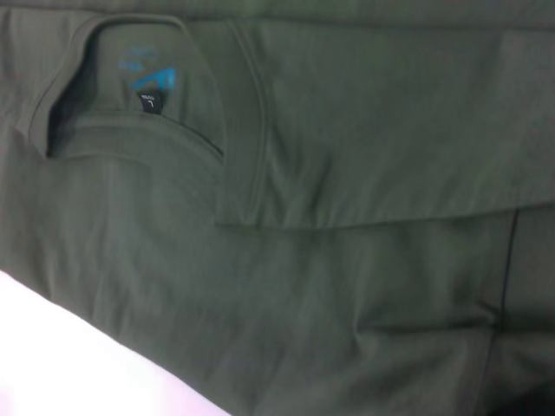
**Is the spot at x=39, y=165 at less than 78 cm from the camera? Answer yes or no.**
yes

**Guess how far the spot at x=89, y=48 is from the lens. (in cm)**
roughly 37.7 cm

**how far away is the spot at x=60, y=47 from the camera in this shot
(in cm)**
roughly 39.7 cm

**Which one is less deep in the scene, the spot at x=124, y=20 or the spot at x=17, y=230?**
the spot at x=124, y=20

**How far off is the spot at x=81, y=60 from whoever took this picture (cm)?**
roughly 37.6 cm

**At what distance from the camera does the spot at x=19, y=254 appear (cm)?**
roughly 41.2 cm

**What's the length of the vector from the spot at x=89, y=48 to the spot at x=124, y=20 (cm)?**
roughly 3.7 cm

